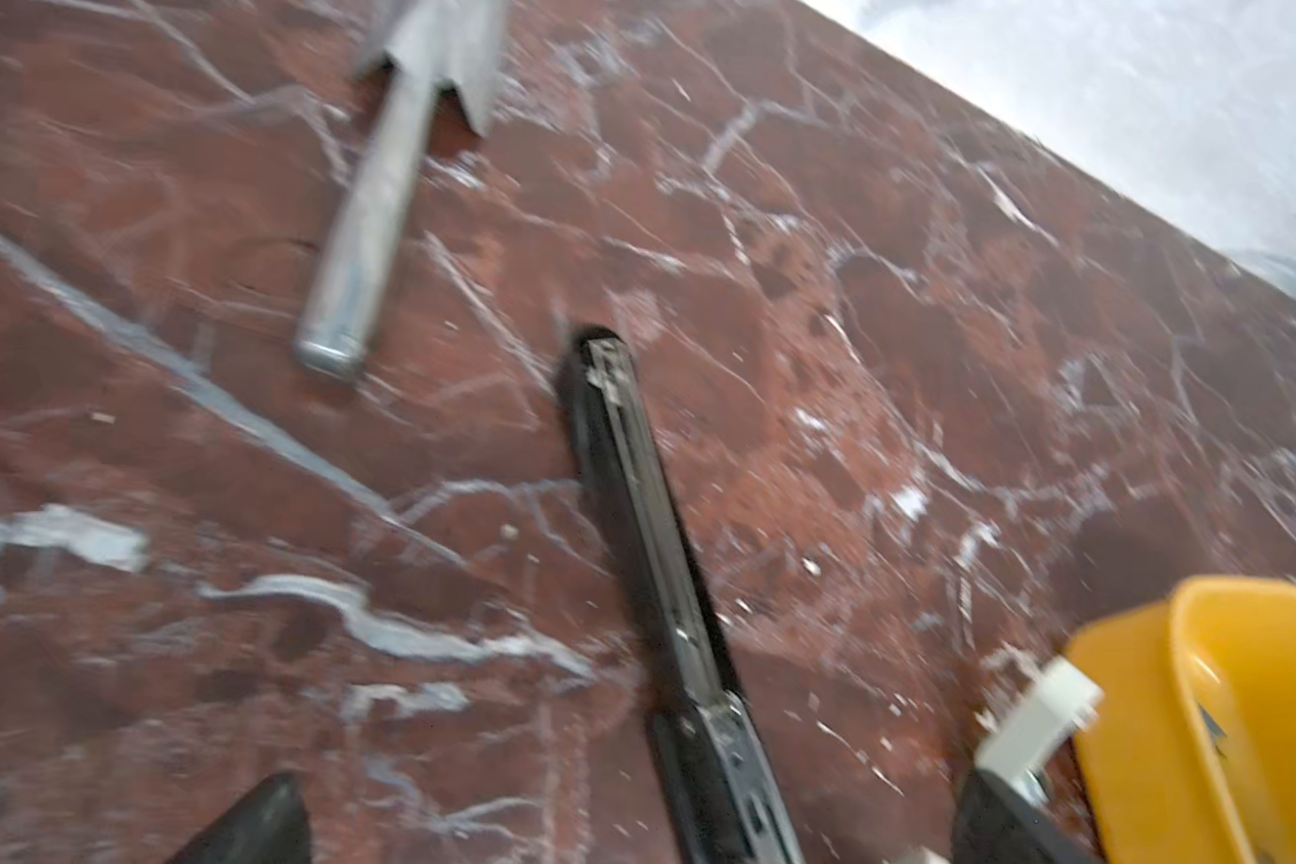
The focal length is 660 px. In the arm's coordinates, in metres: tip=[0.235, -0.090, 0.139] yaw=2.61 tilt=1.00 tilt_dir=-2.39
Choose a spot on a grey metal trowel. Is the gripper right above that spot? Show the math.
Grey metal trowel: at (433, 35)
Spot straight below the gripper: (445, 810)
Offset right in the image ~ -0.046 m
Offset up in the image ~ 0.284 m
Image right, in the arm's axes = (cos(yaw), sin(yaw)) = (cos(2.61), sin(2.61)) = (-0.862, 0.507)
Image up, in the arm's axes = (-sin(yaw), cos(yaw)) = (-0.507, -0.862)
Move = offset right * image right + offset up * image up = -0.046 * (-0.862, 0.507) + 0.284 * (-0.507, -0.862) = (-0.104, -0.268) m
Goal = tip + move = (0.235, -0.090) + (-0.104, -0.268) = (0.131, -0.358) m
Distance to move = sqrt((-0.104)**2 + (-0.268)**2) = 0.287 m
Lined up (within 0.02 m)? 0.287 >= 0.02, so no
